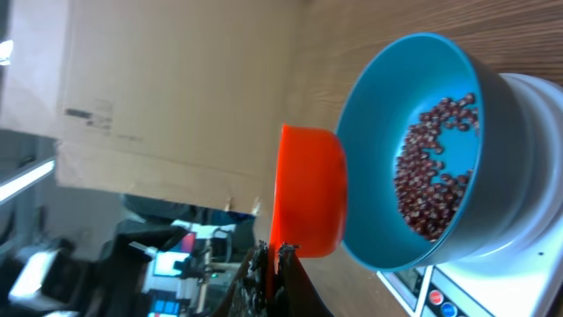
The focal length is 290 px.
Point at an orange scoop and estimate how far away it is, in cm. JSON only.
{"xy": [310, 199], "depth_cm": 11.4}
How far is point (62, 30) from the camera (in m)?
0.818
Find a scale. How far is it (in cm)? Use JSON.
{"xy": [503, 282], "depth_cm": 18.6}
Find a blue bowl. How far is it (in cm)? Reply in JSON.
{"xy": [423, 70], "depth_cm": 22.9}
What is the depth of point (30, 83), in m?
0.848
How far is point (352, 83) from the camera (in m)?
0.509
